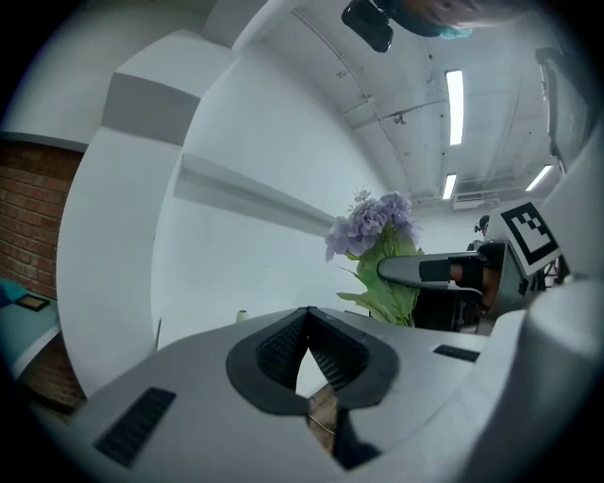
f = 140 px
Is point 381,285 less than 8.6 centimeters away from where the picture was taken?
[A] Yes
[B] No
B
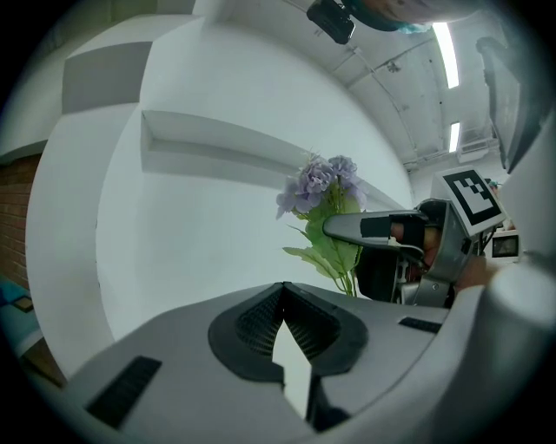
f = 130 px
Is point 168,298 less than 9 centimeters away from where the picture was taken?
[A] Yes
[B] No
B
